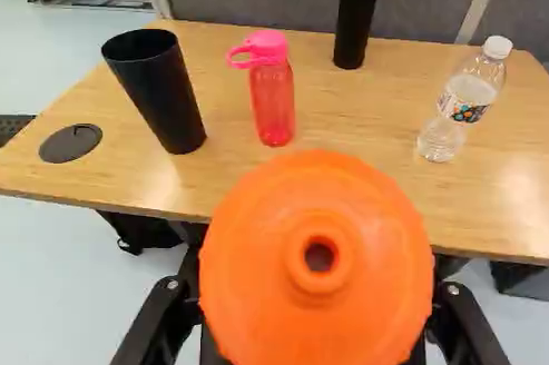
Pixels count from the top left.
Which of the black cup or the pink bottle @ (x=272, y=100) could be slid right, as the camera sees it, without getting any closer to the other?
The pink bottle.
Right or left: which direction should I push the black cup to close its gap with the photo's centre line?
Right.
